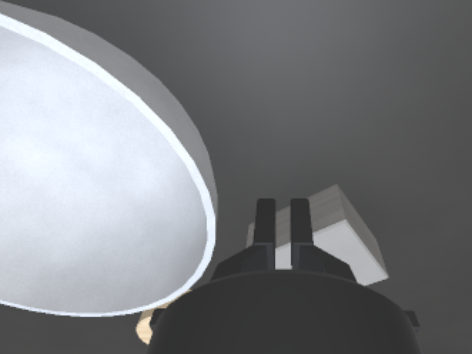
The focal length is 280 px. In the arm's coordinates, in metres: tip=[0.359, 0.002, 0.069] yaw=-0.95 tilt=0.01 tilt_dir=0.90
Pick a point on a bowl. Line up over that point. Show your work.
Bowl: at (50, 164)
Where the gripper would land: (283, 184)
Gap right in the image ≈ -0.123 m
Gap up in the image ≈ 0.017 m
Image right, in the arm's axes = (cos(yaw), sin(yaw)) = (cos(-0.95), sin(-0.95)) = (0.582, -0.813)
Image up, in the arm's axes = (-sin(yaw), cos(yaw)) = (0.813, 0.582)
Move = gap right × image right + gap up × image up = -0.123 × (0.582, -0.813) + 0.017 × (0.813, 0.582) = (-0.058, 0.110) m
New position = tip + move = (0.359, 0.002) + (-0.058, 0.110) = (0.301, 0.112) m
Distance to move = √((-0.058)² + 0.110²) = 0.124 m
Lined up already (within 0.02 m)? 0.124 ≥ 0.02, so no
